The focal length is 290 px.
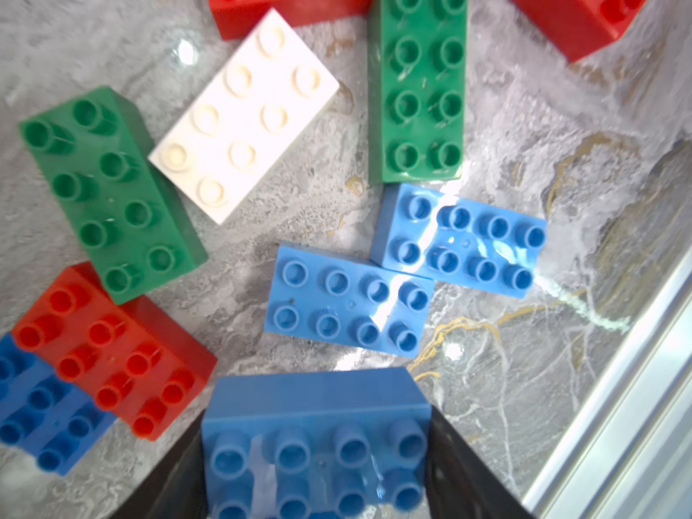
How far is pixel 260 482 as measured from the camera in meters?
0.079

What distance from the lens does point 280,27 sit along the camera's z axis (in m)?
0.094

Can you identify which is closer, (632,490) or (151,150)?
(151,150)

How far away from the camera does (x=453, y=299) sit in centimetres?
14.5

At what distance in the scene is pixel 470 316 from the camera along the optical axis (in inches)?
5.84

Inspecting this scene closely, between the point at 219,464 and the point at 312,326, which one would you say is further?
the point at 312,326

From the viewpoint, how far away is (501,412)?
161mm

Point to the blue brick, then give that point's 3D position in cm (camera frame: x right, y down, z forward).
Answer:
(315, 449), at (-0.9, 4.9, 8.1)

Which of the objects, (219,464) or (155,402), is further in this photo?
(155,402)

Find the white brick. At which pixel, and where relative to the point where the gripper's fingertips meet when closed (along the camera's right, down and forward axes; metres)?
(245,116), offset (-0.026, -0.095, 0.000)

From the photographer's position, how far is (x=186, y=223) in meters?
0.108

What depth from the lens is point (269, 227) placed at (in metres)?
0.123

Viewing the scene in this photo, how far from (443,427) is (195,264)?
93 mm

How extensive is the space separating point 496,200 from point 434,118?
0.053 metres

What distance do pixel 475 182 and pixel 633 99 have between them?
83 mm

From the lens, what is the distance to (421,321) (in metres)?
0.120

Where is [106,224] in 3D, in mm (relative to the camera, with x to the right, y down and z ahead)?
(-80, -11, 90)

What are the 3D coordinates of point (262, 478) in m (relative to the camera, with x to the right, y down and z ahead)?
(-0.023, 0.056, 0.079)

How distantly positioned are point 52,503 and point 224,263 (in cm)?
13.1
